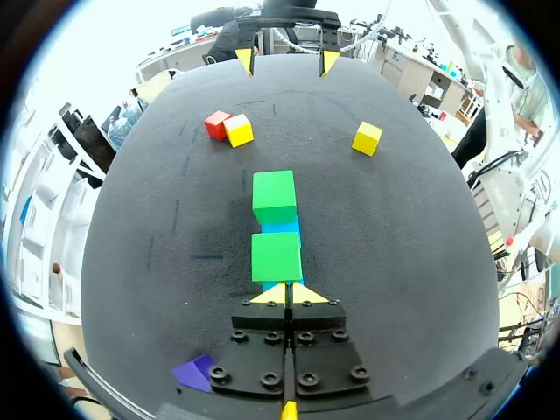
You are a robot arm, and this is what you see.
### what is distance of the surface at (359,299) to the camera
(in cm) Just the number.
14.9

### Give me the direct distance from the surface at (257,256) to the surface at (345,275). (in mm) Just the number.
94

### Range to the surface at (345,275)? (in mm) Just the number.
160

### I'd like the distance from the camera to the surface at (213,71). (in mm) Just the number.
400

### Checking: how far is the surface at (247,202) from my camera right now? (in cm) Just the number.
19.4

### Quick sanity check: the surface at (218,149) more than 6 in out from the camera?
Yes

